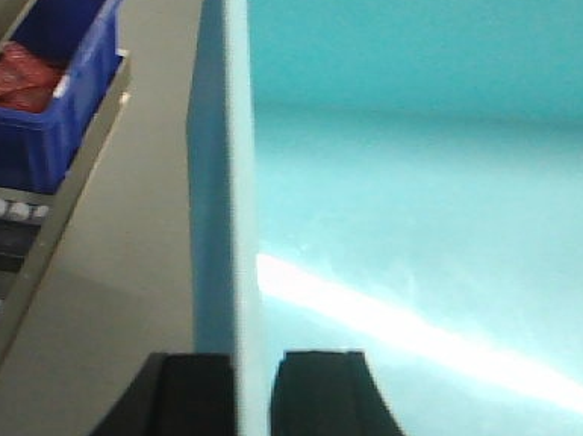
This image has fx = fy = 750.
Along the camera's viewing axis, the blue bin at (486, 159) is 26 cm out.
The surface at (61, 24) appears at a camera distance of 131 cm.
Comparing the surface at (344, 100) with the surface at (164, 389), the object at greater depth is the surface at (344, 100).
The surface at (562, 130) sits 27 cm from the camera.
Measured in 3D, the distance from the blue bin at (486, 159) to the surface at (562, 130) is 3 cm.
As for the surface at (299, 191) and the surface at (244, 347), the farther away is the surface at (299, 191).
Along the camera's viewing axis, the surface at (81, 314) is 133 cm out.
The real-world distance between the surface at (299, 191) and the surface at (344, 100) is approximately 4 cm.
